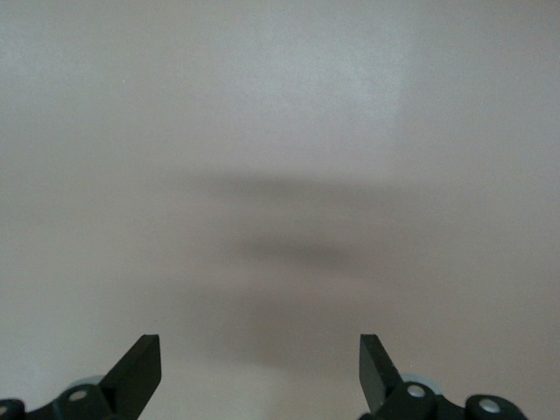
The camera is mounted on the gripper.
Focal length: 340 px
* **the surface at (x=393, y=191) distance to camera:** 19 inches.
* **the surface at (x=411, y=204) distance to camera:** 19 inches.
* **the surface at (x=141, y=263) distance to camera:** 21 inches.
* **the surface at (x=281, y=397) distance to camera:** 23 inches.
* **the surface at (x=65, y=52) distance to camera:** 19 inches.
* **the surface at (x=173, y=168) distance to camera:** 20 inches.
